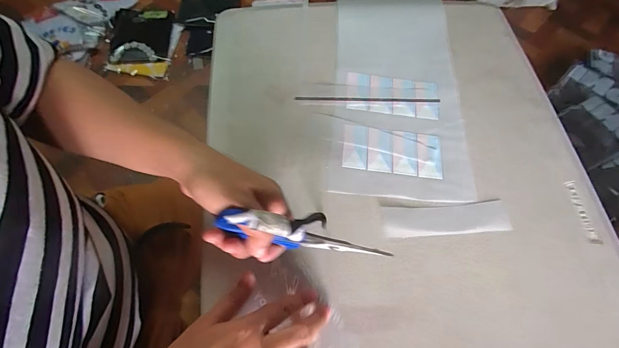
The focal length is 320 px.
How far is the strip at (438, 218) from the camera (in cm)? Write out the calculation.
Endpoints: (382, 223), (508, 215)
Real size ≈ 14.8 cm
Apparent size = √((508 - 382)² + (223 - 215)²) = 126 px
Depth = focal length × real size / apparent size = 320 × 14.8 / 126 = 37.6 cm
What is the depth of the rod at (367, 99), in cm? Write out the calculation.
Endpoints: (294, 98), (440, 101)
Real size ≈ 20.2 cm
Apparent size = √((440 - 294)² + (101 - 98)²) = 146 px
Depth = focal length × real size / apparent size = 320 × 20.2 / 146 = 44.3 cm
